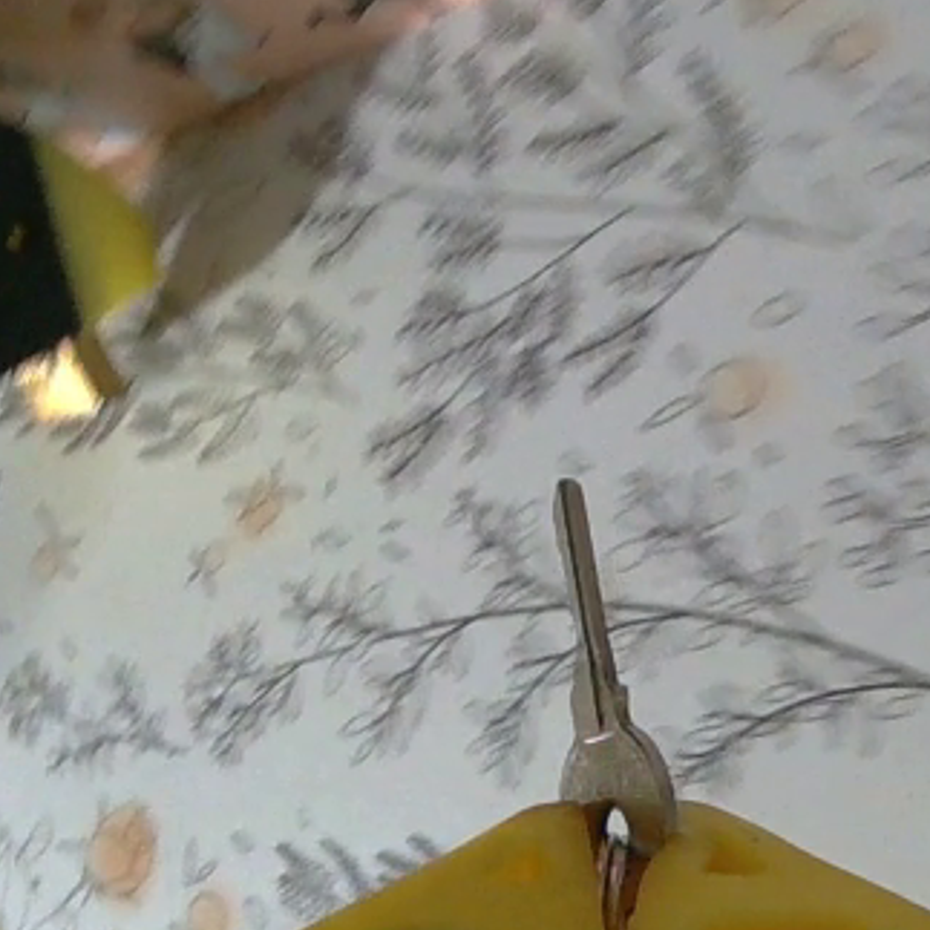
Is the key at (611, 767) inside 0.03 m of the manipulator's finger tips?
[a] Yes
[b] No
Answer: a
